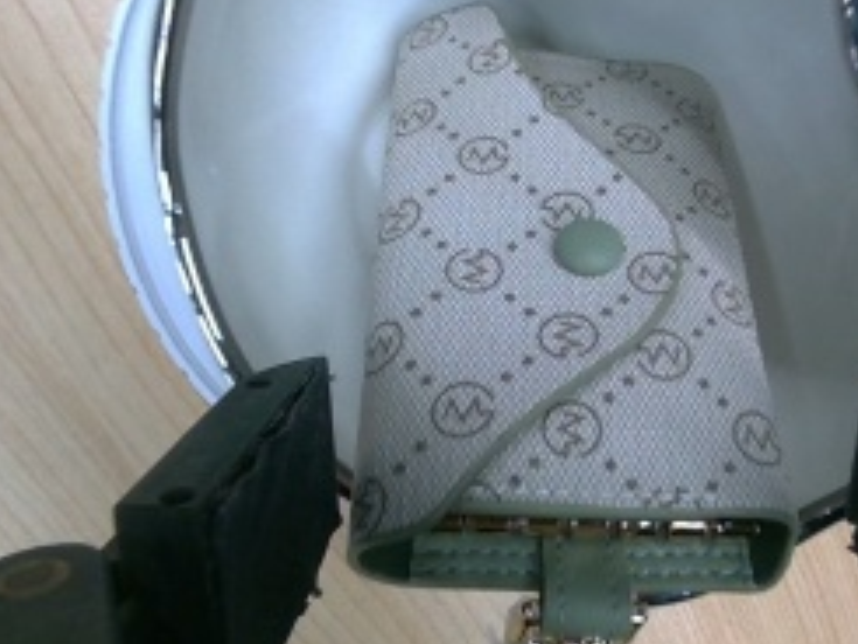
(1) I'm about to grab the grey patterned pouch. How wide is it? Report lengths in m.
Solution: 0.049m.
